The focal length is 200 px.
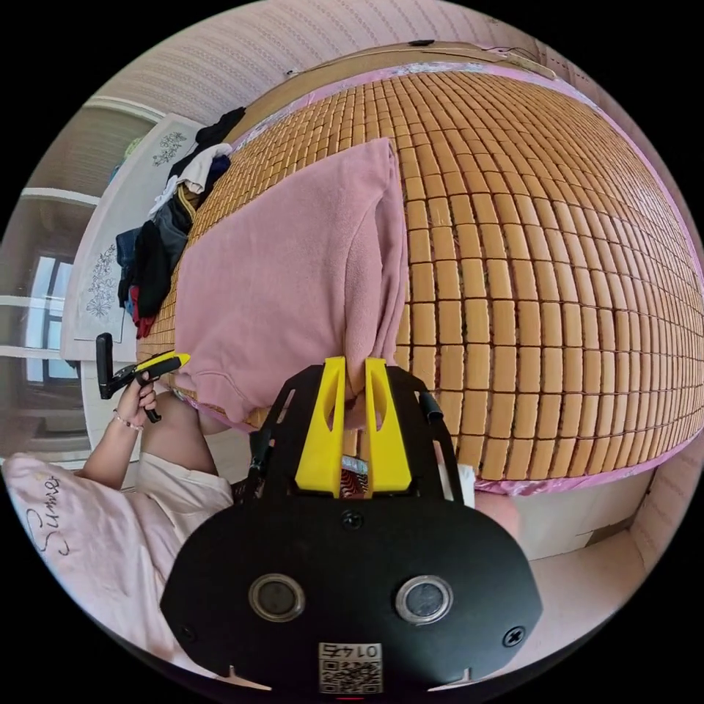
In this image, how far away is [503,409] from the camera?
138 mm

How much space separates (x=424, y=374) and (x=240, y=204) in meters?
0.48

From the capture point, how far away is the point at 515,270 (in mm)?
134

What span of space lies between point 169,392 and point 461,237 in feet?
2.44

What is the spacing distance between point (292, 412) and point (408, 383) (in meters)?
0.06

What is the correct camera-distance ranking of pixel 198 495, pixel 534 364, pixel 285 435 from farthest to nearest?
pixel 198 495 > pixel 534 364 > pixel 285 435

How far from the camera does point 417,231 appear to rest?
17.1cm

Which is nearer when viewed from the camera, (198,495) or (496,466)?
(496,466)

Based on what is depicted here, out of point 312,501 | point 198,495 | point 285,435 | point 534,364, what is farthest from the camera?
point 198,495

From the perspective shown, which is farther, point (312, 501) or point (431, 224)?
point (431, 224)

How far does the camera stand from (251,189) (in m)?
0.31

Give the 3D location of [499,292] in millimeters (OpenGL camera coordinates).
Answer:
(123, 55, -141)

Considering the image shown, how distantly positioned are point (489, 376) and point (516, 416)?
0.137ft

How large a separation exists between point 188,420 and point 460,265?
0.66 metres

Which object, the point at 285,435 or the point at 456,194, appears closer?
the point at 285,435

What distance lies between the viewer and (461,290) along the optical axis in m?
0.15

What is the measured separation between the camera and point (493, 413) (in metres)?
0.14

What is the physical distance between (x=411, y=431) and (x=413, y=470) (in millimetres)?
16

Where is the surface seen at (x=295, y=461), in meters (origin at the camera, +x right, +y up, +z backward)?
(-0.020, -0.035, -0.064)

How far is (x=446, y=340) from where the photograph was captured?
0.526 feet

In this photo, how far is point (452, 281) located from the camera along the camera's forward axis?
0.16 metres

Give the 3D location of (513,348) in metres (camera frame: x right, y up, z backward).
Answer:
(0.131, 0.008, -0.136)

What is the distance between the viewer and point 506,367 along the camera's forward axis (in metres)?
0.14
